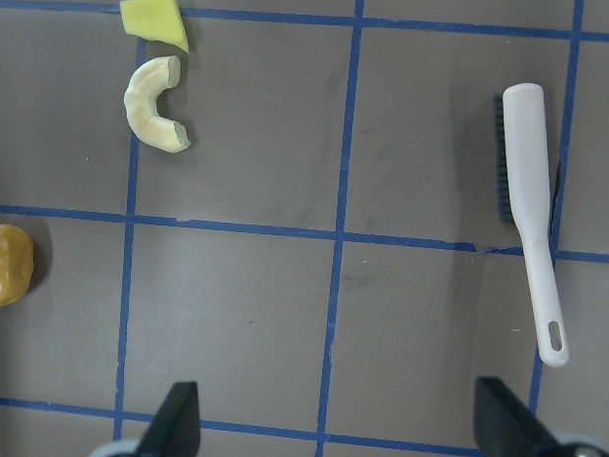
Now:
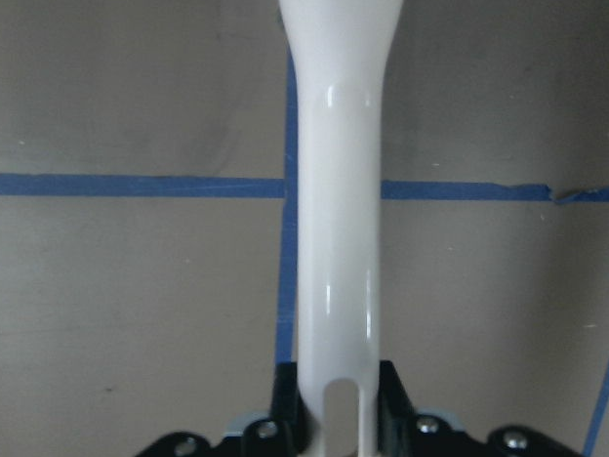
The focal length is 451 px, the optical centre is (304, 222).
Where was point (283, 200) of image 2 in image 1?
[334, 241]
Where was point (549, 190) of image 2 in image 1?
[475, 246]
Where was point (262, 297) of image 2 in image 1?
[323, 286]
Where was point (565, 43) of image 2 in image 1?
[474, 174]
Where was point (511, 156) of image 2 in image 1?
[450, 227]
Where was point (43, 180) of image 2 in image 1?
[240, 226]
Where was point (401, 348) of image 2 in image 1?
[395, 325]
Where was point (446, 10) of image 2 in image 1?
[409, 161]
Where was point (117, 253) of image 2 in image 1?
[263, 258]
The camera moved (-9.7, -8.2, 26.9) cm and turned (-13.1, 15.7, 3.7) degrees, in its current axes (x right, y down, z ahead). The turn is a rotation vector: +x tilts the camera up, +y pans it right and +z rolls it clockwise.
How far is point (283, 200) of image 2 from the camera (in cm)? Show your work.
Same point in image 1: (334, 241)
Lens distortion: small
Without the rotation = (334, 241) rotated by (13.1, -15.7, -3.7) degrees = (206, 138)
Disparity in x = 206 - 283 = -77 px
Pixels from centre = 206 - 304 = -98 px
Depth = (focal length * move right - pixels from centre * move ahead) / disparity = (451 * (-9.7) - (-98) * 26.9) / (-77) = (-4374.7 - (-2636.2)) / (-77) = -1738.5 / (-77) = 22.6 cm
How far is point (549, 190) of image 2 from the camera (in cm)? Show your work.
Same point in image 1: (475, 246)
Lens distortion: small
Without the rotation = (475, 246) rotated by (13.1, -15.7, -3.7) degrees = (343, 136)
Disparity in x = 343 - 549 = -206 px
Pixels from centre = 343 - 304 = 39 px
Depth = (focal length * move right - pixels from centre * move ahead) / disparity = (451 * (-9.7) - 39 * 26.9) / (-206) = (-4374.7 - 1049.1) / (-206) = -5423.8 / (-206) = 26.3 cm
